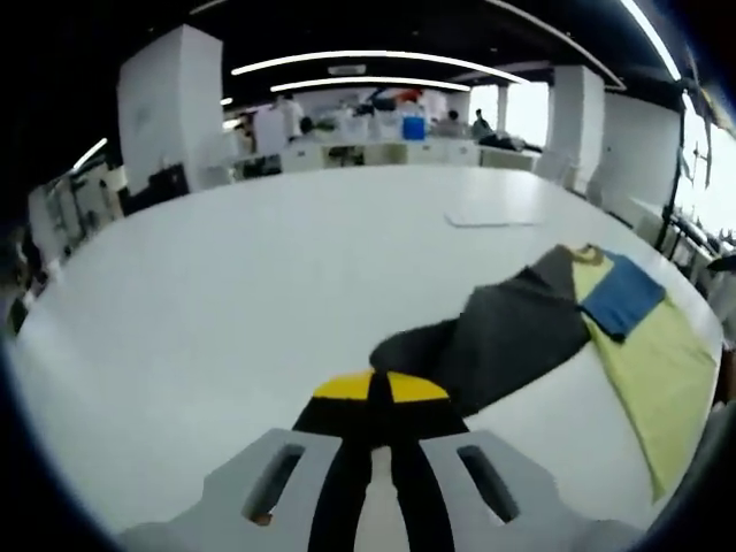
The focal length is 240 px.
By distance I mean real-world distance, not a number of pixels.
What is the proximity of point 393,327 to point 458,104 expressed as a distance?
687.3 cm

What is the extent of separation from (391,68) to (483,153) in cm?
415.3

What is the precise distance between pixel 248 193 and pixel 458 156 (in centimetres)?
207.2

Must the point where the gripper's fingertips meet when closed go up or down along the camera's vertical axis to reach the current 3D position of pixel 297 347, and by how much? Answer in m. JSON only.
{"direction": "down", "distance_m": 0.026}

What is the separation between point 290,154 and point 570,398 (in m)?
2.338

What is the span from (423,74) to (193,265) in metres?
6.720

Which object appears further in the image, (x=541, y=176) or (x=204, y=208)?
(x=541, y=176)

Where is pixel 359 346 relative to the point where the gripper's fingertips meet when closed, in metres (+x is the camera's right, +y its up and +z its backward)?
(-0.015, -0.022, -0.109)

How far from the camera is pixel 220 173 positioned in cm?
193.8

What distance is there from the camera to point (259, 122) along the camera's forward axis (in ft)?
5.633

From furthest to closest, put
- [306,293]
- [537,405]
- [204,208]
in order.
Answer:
[204,208] > [306,293] > [537,405]

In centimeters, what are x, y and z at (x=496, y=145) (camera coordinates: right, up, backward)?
(129.4, 139.6, -218.3)

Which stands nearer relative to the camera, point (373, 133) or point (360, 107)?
point (373, 133)

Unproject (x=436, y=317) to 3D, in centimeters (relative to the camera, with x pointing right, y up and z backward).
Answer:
(6.3, -4.7, -25.3)

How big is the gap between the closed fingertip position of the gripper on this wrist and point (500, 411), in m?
0.127

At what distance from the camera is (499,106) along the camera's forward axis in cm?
424.2

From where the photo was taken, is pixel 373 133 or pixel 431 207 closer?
pixel 431 207

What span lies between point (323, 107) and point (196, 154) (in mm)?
4411

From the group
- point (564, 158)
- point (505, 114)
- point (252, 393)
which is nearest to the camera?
point (252, 393)

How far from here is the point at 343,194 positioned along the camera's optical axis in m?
0.605

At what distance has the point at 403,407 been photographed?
0.276ft

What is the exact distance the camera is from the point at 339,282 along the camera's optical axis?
31.5 centimetres

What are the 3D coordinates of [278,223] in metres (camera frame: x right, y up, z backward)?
(-0.208, 0.105, -0.480)

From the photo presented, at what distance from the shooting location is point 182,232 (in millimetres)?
503

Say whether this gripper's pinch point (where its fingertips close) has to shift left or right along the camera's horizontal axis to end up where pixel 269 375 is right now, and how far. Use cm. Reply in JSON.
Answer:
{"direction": "left", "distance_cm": 10.1}

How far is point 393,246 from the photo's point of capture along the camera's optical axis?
378mm

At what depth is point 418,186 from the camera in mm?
653
